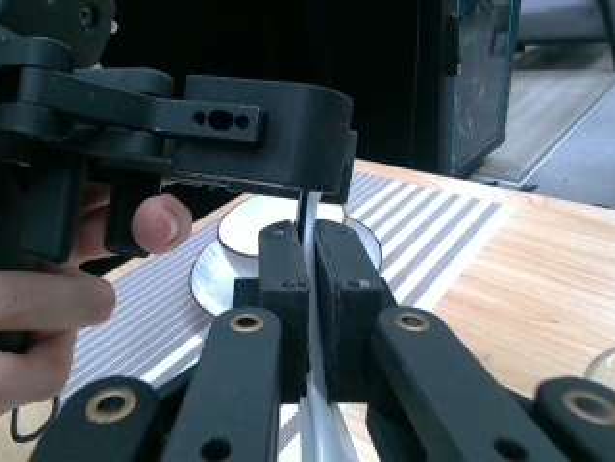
From the camera, how far is the spoon at [308, 206]? Tell me briefly.
The spoon at [308, 206] sits about 11.5 cm away.
From the camera, how far is the small white plate at [248, 226]? Tell me briefly.
The small white plate at [248, 226] sits about 40.3 cm away.
From the camera, how far is the surface at [366, 382]? Tell me briefly.
The surface at [366, 382] sits about 8.9 cm away.
